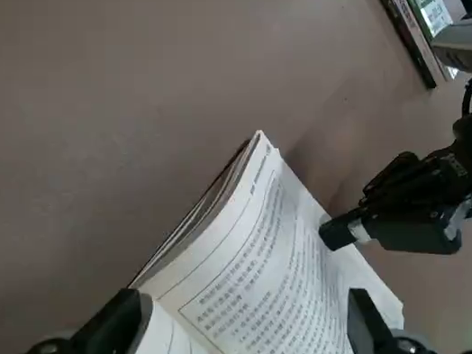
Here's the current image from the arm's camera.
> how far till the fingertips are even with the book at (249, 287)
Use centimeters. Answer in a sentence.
Along where the gripper points, the separation between its tips and the book at (249, 287) is 4.6 centimetres.
